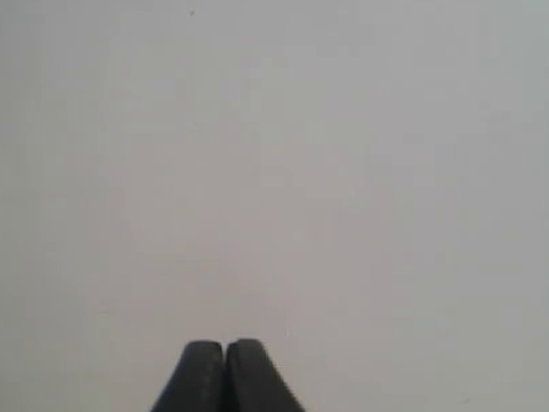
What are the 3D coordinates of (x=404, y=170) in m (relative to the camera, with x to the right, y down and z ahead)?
(0.128, -0.036, 0.677)

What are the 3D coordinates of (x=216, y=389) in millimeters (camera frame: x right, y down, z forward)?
(-8, 27, 97)

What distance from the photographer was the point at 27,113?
677 millimetres

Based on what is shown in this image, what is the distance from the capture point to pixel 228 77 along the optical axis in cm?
66.7

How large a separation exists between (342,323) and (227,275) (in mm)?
129

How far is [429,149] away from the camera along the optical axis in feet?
2.209

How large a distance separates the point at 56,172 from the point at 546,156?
0.489 m

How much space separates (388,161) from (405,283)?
4.98 inches

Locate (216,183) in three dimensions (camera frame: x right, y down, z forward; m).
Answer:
(-0.060, -0.023, 0.686)

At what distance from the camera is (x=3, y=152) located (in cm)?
68.6

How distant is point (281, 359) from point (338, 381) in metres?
0.063

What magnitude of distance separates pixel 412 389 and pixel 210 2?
1.456ft

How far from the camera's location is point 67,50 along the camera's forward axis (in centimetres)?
66.5

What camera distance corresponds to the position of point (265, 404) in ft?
0.304

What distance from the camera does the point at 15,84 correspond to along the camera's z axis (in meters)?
0.672

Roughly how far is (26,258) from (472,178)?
471 mm

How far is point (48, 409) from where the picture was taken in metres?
0.744

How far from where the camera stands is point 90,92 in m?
0.672
